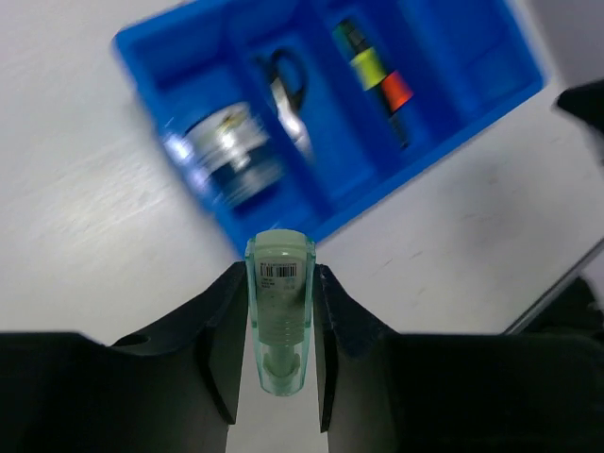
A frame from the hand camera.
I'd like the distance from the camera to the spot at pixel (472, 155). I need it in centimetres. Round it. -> 44 cm
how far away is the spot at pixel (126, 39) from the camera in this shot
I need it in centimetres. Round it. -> 25 cm
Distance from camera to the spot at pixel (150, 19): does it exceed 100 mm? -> Yes
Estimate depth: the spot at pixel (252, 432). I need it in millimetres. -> 79 mm
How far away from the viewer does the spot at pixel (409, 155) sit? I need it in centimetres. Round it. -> 39 cm
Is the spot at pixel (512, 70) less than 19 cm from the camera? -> No
